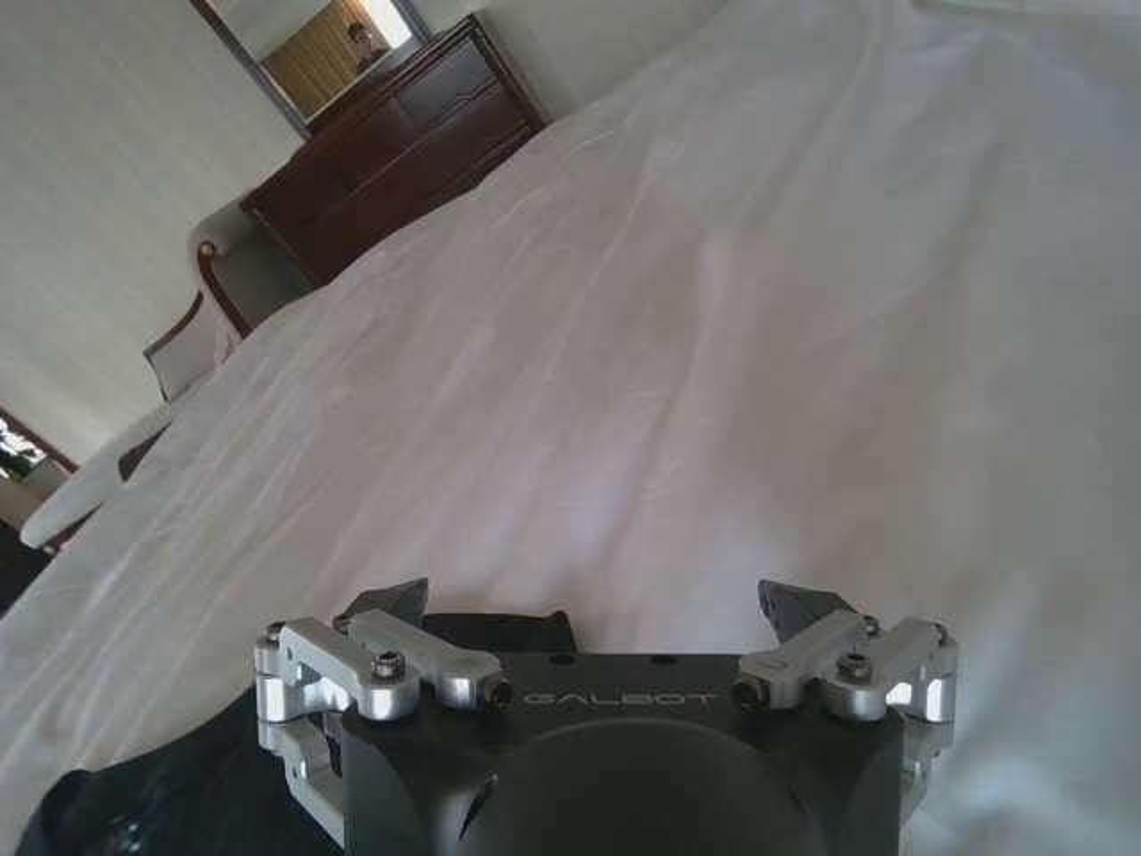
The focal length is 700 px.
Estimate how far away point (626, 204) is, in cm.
59.3
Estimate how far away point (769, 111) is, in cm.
53.0
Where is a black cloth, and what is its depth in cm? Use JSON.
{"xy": [207, 792], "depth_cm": 31.7}
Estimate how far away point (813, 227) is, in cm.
37.0
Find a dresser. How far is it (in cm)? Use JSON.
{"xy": [418, 138], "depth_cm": 261.8}
